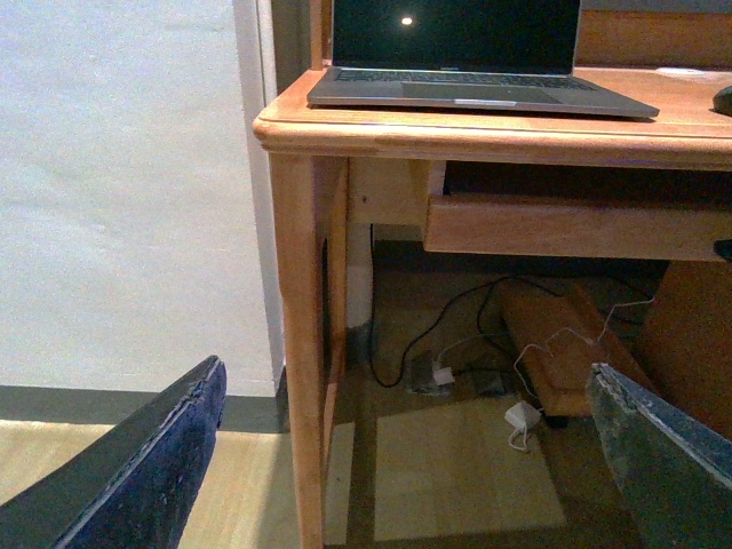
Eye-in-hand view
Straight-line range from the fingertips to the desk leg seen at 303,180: 30.0 cm.
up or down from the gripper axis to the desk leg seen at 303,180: Down.
